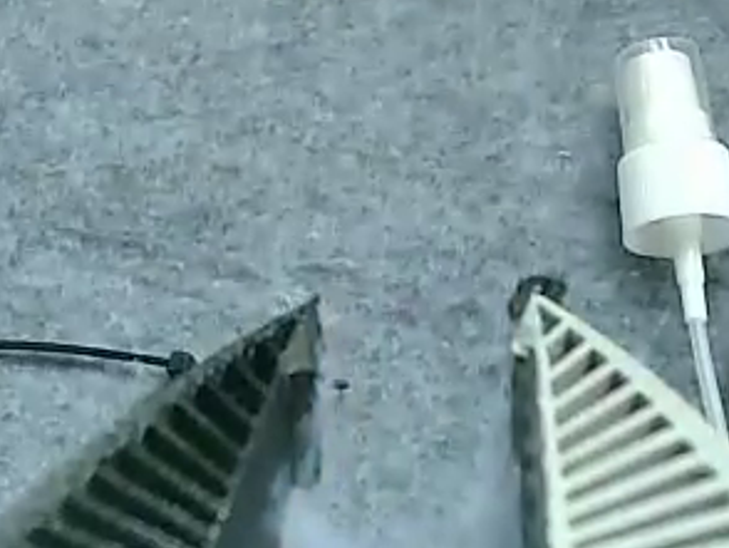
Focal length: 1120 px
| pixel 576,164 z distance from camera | 9.3 inches |
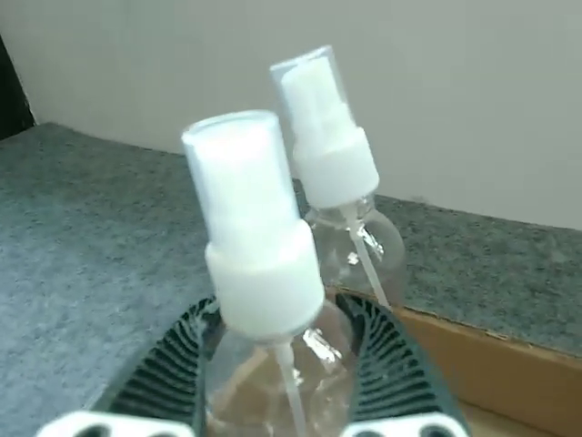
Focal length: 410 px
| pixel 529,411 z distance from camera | 6.3 inches |
